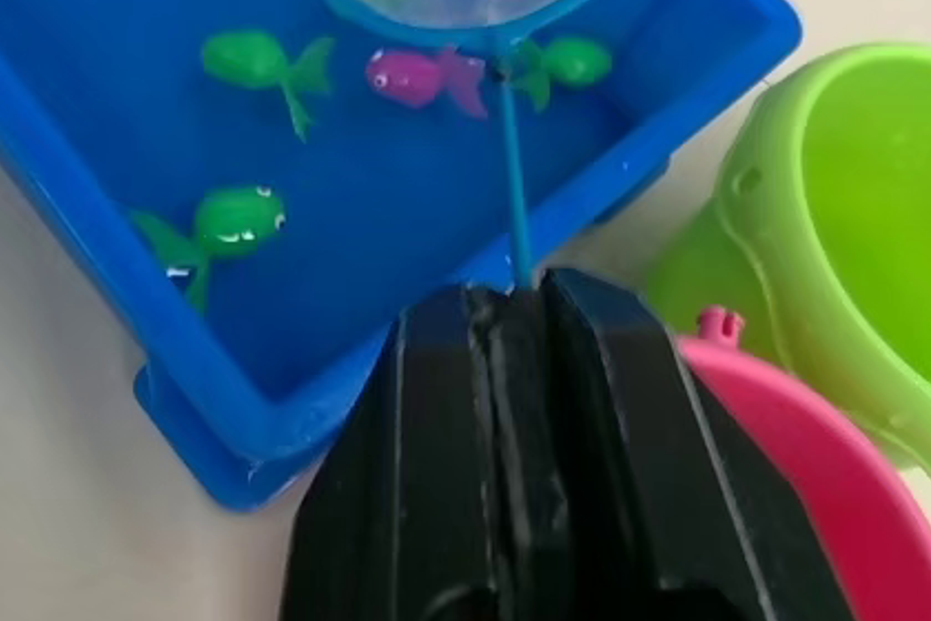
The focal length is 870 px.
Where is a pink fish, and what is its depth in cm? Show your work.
Position in the image: (404, 76)
Endpoints: (366, 68), (480, 86)
Size in the image = sqrt((480 - 366)^2 + (86 - 68)^2) = 115 px
Real size ≈ 3.5 cm
Distance from the camera = focal length * real size / size in the image = 870 * 3.5 / 115 = 26.5 cm
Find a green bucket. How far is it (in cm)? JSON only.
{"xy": [918, 242], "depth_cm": 25.0}
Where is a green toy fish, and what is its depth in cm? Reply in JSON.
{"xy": [573, 60], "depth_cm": 27.3}
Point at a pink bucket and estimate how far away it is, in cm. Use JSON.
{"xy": [892, 571], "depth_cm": 16.2}
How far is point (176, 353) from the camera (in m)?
0.18
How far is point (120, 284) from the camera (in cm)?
18.4
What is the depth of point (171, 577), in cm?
19.9
